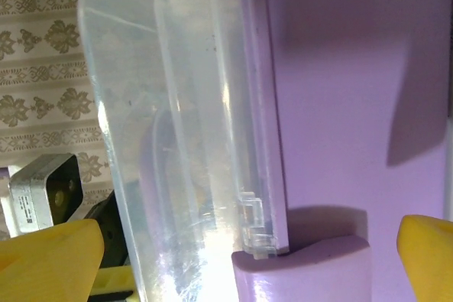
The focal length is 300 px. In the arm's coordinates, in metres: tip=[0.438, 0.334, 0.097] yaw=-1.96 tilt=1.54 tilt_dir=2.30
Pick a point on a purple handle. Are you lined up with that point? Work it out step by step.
Purple handle: pixel (305, 271)
Where the gripper would land, going straight down: (282, 229)
Gap right in the picture ≈ 0.013 m
Gap up in the picture ≈ 0.002 m
Picture right, in the arm's axes = (cos(yaw), sin(yaw)) = (cos(-1.96), sin(-1.96)) = (-0.379, -0.925)
Picture up, in the arm's axes = (-sin(yaw), cos(yaw)) = (0.925, -0.379)
Move = gap right × picture right + gap up × picture up = 0.013 × (-0.379, -0.925) + 0.002 × (0.925, -0.379) = (-0.003, -0.013) m
Goal = tip + move = (0.438, 0.334) + (-0.003, -0.013) = (0.435, 0.321) m
Distance to move = √((-0.003)² + (-0.013)²) = 0.013 m
Lined up (within 0.02 m)? 0.013 < 0.02, so yes
